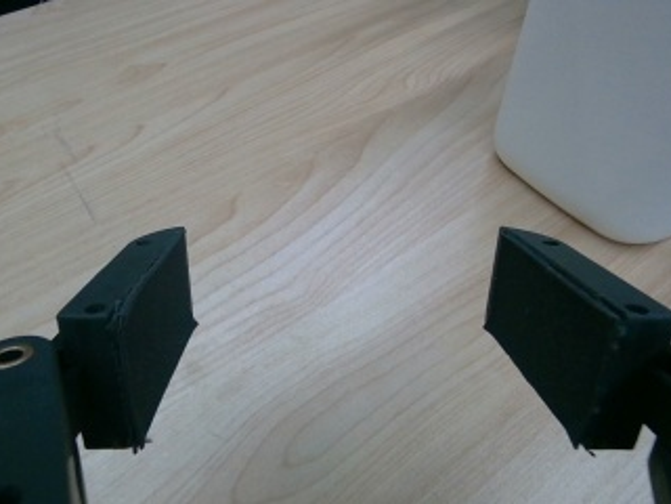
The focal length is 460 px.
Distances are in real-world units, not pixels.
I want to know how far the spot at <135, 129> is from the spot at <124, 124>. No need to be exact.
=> 0.01 m
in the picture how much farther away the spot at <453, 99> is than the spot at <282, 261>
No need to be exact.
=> 0.09 m
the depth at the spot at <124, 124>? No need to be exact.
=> 0.29 m
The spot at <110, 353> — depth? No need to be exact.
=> 0.07 m
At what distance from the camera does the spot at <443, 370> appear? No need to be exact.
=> 0.19 m
